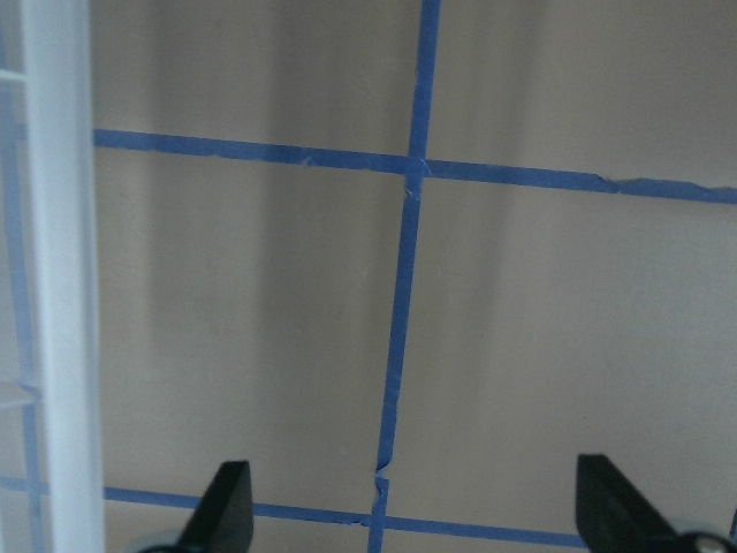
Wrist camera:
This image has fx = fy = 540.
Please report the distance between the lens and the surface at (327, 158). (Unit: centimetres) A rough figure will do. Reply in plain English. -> Roughly 31 cm from the viewpoint.
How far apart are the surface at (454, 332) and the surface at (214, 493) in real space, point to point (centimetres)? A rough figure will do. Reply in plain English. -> My estimate is 22 cm.
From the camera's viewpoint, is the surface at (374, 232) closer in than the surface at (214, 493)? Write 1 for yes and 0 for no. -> 0
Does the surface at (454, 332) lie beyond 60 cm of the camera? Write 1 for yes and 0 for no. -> 0
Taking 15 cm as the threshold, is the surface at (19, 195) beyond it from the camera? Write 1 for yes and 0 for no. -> 1
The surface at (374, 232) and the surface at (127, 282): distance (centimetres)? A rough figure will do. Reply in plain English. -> Somewhere around 16 cm.
